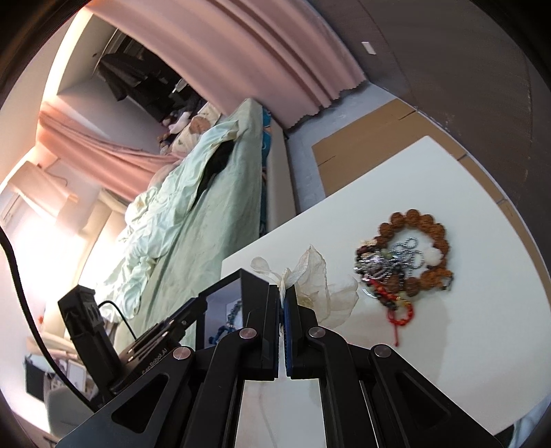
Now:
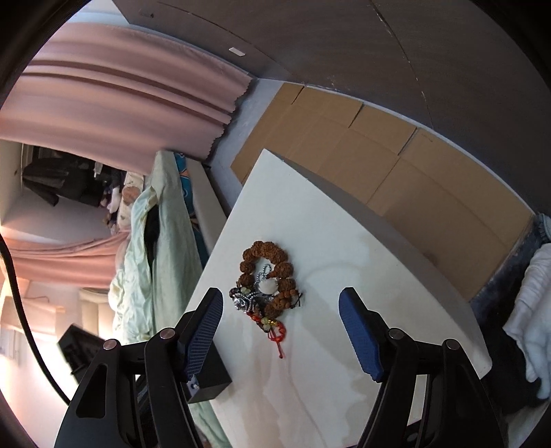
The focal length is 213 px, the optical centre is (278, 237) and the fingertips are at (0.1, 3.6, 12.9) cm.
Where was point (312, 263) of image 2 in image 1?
[473, 250]
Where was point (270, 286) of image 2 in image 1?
[434, 257]
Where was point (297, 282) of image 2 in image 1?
[450, 265]
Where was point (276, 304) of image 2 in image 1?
[427, 279]
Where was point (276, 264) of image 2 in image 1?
[438, 239]
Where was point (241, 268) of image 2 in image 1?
[381, 230]
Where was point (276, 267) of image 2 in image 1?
[439, 241]
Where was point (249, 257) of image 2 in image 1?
[400, 221]
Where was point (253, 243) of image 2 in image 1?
[408, 210]
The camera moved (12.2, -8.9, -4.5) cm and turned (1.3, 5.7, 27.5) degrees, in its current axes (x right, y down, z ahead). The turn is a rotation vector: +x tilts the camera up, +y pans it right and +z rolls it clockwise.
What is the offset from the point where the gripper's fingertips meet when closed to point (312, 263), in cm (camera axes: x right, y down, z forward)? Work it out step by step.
Match in image 1: (473, 250)
Lens distortion: too large to triangulate
Depth ≈ 20.2 cm
Right of the camera = (x - centre x) * depth / focal length = (312 - 278) * 20.2 / 213 = 3.2 cm
Down from the camera = (y - centre y) * depth / focal length = (263 - 237) * 20.2 / 213 = 2.5 cm
Offset = (right, down, depth) - fingertips = (3.2, 2.5, 20.2) - (0.1, 3.6, 12.9) = (3.1, -1.1, 7.3) cm
Between the fingers? no
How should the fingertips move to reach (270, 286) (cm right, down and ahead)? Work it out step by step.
Match in image 1: (434, 257)
Lens distortion: too large to triangulate
Depth ≈ 20.3 cm
Right of the camera = (x - centre x) * depth / focal length = (270 - 278) * 20.3 / 213 = -0.8 cm
Down from the camera = (y - centre y) * depth / focal length = (286 - 237) * 20.3 / 213 = 4.7 cm
Offset = (right, down, depth) - fingertips = (-0.8, 4.7, 20.3) - (0.1, 3.6, 12.9) = (-0.9, 1.1, 7.4) cm
Between the fingers? no
